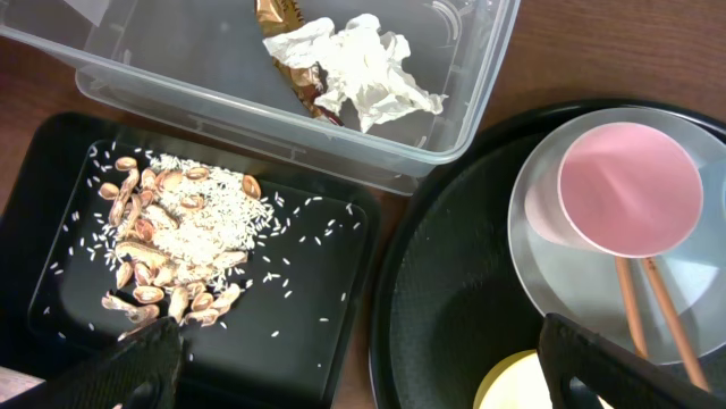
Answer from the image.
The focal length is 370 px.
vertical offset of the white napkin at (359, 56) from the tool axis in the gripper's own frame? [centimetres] 5 up
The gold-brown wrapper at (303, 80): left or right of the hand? left
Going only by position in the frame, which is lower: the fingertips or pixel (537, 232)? the fingertips
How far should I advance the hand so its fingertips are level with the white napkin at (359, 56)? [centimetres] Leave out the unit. 22
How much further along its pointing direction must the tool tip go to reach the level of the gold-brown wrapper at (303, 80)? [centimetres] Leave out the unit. 23
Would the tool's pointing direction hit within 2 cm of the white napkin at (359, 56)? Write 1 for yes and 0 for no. 0
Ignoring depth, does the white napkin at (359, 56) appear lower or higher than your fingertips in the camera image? higher
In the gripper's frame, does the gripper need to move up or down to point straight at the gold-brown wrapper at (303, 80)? up
